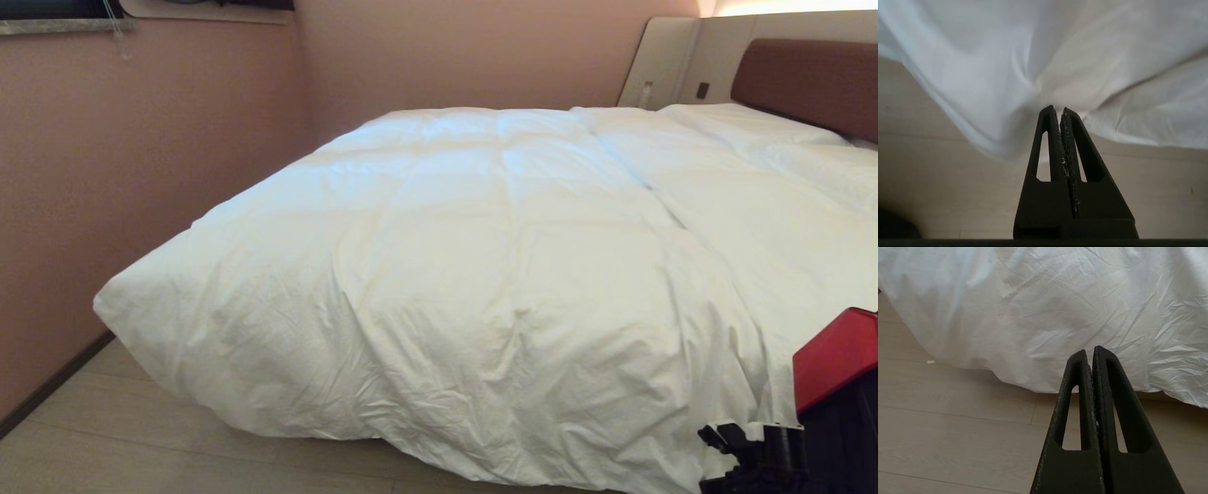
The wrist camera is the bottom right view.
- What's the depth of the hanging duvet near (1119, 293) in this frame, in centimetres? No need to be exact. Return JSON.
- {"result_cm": 53}
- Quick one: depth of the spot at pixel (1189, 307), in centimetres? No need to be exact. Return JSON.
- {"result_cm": 51}
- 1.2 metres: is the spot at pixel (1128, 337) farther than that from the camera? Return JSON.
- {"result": false}
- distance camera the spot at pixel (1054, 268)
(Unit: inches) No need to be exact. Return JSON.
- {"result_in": 21}
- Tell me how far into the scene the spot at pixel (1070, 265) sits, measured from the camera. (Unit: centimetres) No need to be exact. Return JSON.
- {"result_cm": 54}
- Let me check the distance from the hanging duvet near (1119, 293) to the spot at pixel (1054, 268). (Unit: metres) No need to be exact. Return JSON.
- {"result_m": 0.12}
